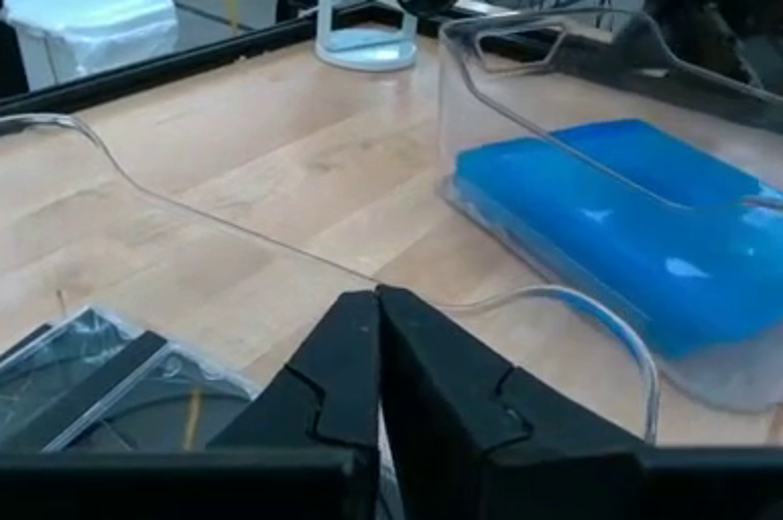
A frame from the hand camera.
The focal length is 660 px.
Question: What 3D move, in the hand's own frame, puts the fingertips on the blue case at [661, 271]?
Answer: Right 6.6 inches; down 3.8 inches; forward 8.0 inches.

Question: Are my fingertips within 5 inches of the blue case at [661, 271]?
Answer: No.

